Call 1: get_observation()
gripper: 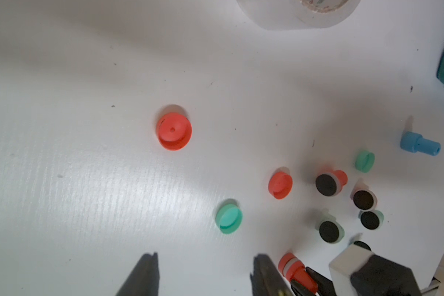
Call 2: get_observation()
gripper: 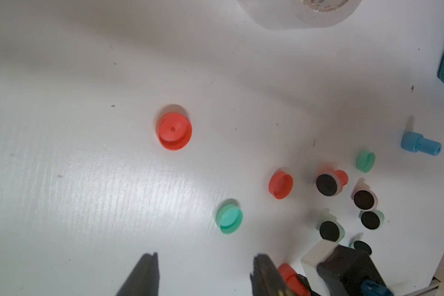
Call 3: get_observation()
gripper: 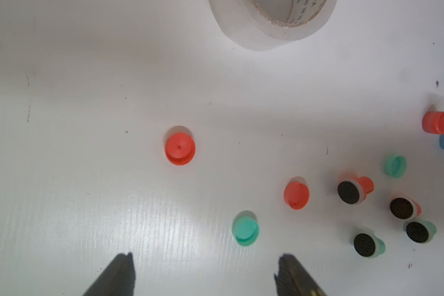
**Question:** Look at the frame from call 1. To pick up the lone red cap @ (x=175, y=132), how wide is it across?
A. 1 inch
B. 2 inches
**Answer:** A

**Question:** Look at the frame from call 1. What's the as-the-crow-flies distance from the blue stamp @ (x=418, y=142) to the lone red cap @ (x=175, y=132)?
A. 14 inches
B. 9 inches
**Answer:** A

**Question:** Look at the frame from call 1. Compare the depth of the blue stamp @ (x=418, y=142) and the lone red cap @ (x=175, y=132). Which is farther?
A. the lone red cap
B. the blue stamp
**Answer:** B

